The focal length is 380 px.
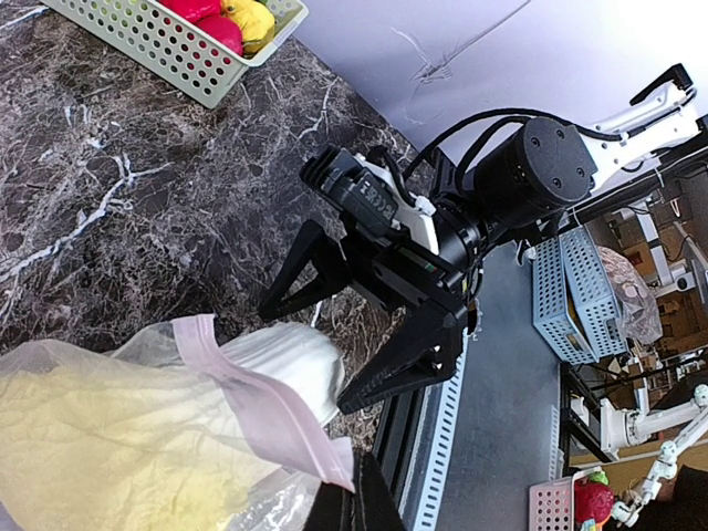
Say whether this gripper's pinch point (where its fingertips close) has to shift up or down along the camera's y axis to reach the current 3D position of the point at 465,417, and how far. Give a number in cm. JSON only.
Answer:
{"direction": "down", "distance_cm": 14.6}

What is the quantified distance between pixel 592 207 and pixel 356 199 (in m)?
0.697

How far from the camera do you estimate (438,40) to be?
54.2 cm

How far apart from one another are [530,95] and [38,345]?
736 millimetres

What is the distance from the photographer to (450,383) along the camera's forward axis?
1.520ft

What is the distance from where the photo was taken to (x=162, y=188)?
30.4cm

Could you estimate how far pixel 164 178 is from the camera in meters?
0.309

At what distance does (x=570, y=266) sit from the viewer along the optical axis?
701 mm

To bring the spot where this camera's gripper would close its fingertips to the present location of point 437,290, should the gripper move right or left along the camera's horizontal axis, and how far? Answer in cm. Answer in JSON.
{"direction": "right", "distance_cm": 5.0}

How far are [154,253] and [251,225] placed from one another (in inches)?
4.07

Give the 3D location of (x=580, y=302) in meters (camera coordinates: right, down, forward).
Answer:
(0.454, 0.069, 0.634)

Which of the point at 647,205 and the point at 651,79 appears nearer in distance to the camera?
the point at 651,79

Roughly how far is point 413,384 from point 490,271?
481 mm

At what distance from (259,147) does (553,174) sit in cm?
30.6

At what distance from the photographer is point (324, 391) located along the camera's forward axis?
204 millimetres

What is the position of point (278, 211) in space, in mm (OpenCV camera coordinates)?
(-68, -56, 384)

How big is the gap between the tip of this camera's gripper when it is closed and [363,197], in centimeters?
12.8

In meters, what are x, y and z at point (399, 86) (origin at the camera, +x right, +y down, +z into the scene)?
(0.099, -0.324, 0.627)

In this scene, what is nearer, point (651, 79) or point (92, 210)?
point (92, 210)

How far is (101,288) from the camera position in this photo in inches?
9.56

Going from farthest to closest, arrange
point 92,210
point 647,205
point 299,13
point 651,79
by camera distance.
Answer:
point 647,205 → point 651,79 → point 299,13 → point 92,210

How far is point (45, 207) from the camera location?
0.229 metres

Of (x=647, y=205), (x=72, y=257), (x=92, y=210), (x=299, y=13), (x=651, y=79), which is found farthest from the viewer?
(x=647, y=205)

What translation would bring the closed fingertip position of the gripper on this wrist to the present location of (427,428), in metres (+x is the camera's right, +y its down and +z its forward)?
(0.094, 0.134, 0.316)

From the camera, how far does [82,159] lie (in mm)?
260

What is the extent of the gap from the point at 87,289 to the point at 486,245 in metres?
0.296

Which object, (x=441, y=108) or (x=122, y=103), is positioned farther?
(x=441, y=108)
